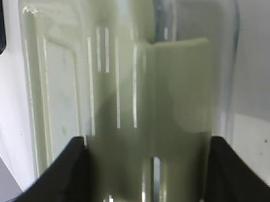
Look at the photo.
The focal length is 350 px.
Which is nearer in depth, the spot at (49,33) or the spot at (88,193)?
spot at (88,193)
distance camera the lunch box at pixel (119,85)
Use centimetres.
9.6
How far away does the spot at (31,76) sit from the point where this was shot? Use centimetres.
15.5
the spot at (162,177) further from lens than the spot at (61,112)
no
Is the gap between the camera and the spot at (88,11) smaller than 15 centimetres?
yes
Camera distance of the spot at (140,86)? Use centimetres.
9.1
